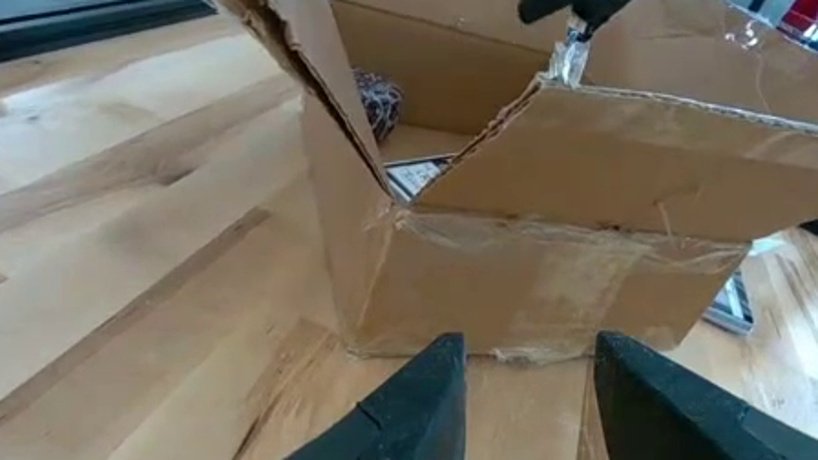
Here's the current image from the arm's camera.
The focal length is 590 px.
**Question:** Measure how far the box at column 614, row 183 sits above or below the gripper's centerline in the wrist view. Use inches. Use signs: + is down.
**Answer:** -0.2

**Question:** How much more must the gripper move forward for its fingers to be level with the box at column 614, row 183 (inches)?
**Answer:** 5.2

**Question:** Must the end effector translate rightward to align with the box at column 614, row 183?
**Answer:** Yep.

